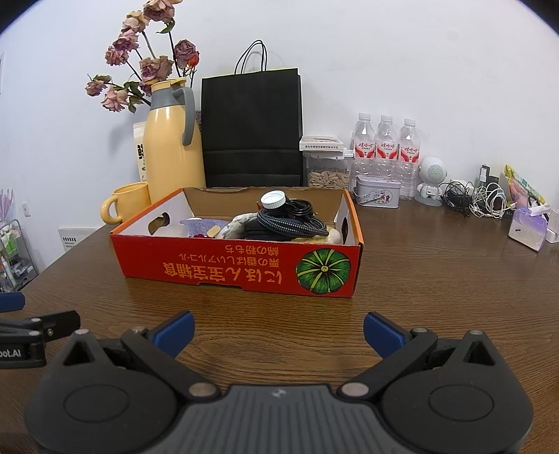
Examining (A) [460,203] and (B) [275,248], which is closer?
(B) [275,248]

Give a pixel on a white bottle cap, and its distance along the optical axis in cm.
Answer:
(273,199), 31.6 cm

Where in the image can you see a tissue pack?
(528,231)

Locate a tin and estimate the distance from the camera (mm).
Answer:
(377, 196), 581 mm

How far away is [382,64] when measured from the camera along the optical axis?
53.1 cm

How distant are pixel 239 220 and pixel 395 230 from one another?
0.32 m

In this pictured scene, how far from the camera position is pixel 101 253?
414 millimetres

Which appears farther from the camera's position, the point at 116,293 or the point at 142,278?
the point at 142,278

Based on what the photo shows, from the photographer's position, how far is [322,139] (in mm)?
568

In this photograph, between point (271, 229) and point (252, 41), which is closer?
point (271, 229)

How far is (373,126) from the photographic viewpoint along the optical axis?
24.51 inches

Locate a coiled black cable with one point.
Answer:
(290,224)

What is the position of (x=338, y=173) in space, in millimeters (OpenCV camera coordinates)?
(137, -184, 580)

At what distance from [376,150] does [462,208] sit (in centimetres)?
29.2

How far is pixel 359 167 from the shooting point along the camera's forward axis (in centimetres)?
63.9

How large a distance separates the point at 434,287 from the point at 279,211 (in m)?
0.23

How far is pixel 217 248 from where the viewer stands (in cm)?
28.6

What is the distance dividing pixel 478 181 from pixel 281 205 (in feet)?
2.23

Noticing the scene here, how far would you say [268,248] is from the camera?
27.6 cm

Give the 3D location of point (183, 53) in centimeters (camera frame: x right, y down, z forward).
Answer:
(-21.9, -44.9, 42.9)

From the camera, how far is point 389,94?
22.49 inches
